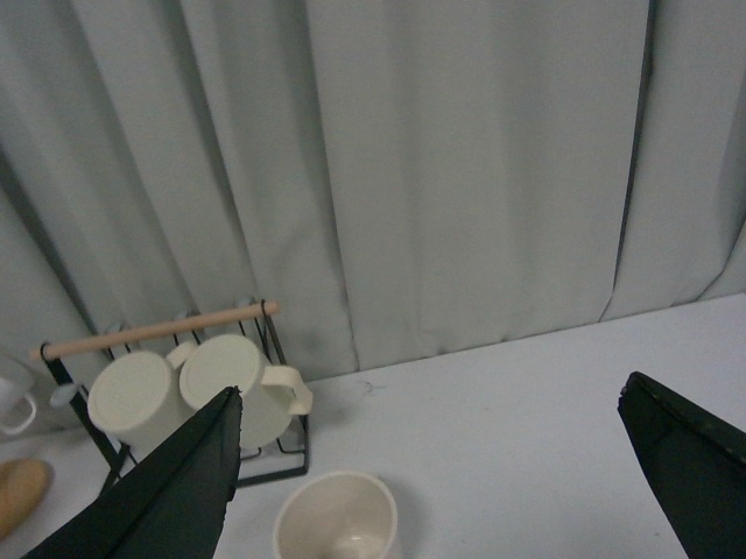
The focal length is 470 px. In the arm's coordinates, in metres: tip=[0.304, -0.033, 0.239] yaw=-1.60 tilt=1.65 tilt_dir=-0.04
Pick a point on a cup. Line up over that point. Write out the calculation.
Cup: pixel (275, 395)
Going straight down, the gripper lands: below the image
Offset right in the image ≈ -0.133 m
Offset up in the image ≈ 0.266 m
Image right, in the arm's axes = (cos(yaw), sin(yaw)) = (cos(-1.60), sin(-1.60)) = (-0.029, -1.000)
Image up, in the arm's axes = (-sin(yaw), cos(yaw)) = (1.000, -0.029)
Move = offset right × image right + offset up × image up = -0.133 × (-0.029, -1.000) + 0.266 × (1.000, -0.029) = (0.270, 0.125) m
Goal = tip + move = (0.304, -0.033) + (0.270, 0.125) = (0.574, 0.092) m
Distance to move = √(0.270² + 0.125²) = 0.298 m
Lined up to begin with (within 0.02 m)? 0.298 ≥ 0.02, so no
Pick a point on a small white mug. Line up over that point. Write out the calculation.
Small white mug: pixel (135, 404)
Going straight down, the gripper lands: below the image
Offset right in the image ≈ -0.240 m
Offset up in the image ≈ 0.229 m
Image right, in the arm's axes = (cos(yaw), sin(yaw)) = (cos(-1.60), sin(-1.60)) = (-0.029, -1.000)
Image up, in the arm's axes = (-sin(yaw), cos(yaw)) = (1.000, -0.029)
Move = offset right × image right + offset up × image up = -0.240 × (-0.029, -1.000) + 0.229 × (1.000, -0.029) = (0.236, 0.233) m
Goal = tip + move = (0.304, -0.033) + (0.236, 0.233) = (0.540, 0.200) m
Distance to move = √(0.236² + 0.233²) = 0.332 m
Lined up to begin with (within 0.02 m)? 0.332 ≥ 0.02, so no
